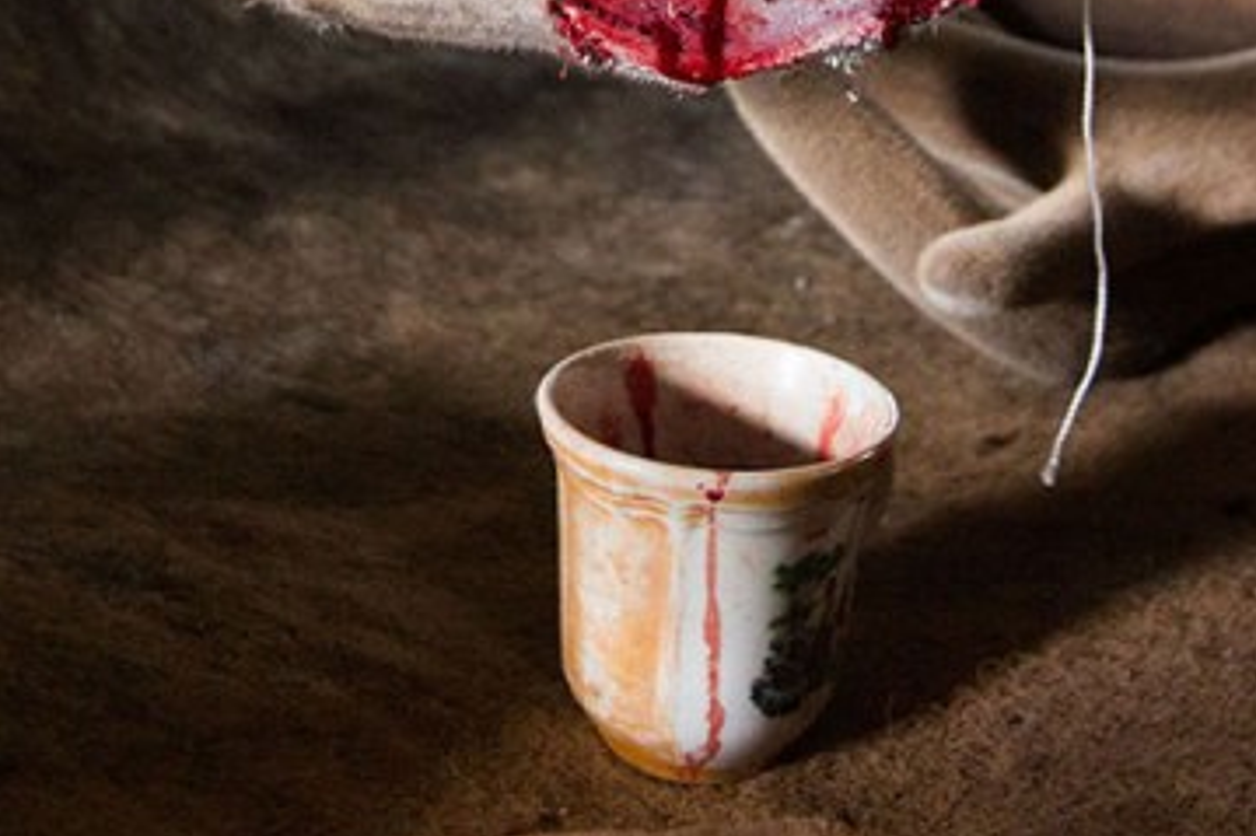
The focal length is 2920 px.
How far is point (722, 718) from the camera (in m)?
0.539
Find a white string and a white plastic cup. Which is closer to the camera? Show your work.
White string: at (1093, 176), depth ≈ 66.1 cm
White plastic cup: at (708, 540), depth ≈ 53.4 cm
Comparison: 53.4 < 66.1
Closer to the camera: white plastic cup
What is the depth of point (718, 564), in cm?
53.4
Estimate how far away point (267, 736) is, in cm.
55.1
